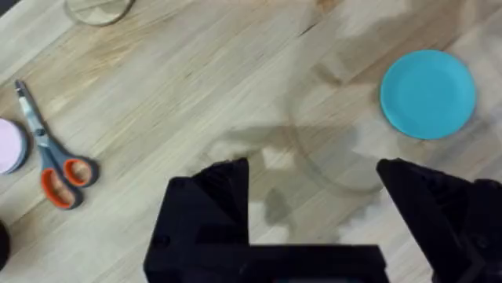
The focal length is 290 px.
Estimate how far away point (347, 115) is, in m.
0.380
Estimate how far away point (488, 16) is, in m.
0.369
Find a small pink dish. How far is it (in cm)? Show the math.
Position in the image: (12, 147)
Endpoints: (15, 121), (15, 170)
Apparent span = 170 − 121 = 49 px
Actual span ≈ 7.1 cm
Distance = focal length × actual span / apparent span = 290 × 7.1 / 49 = 42.0 cm
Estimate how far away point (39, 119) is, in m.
0.418
